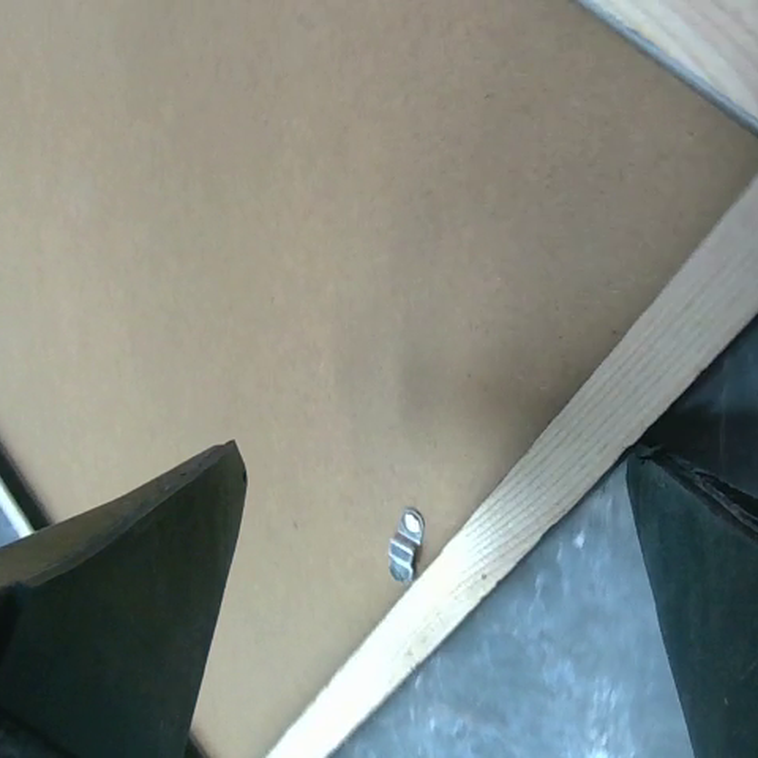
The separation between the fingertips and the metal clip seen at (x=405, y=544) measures 0.057 meters.
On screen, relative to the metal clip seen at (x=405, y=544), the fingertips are higher.
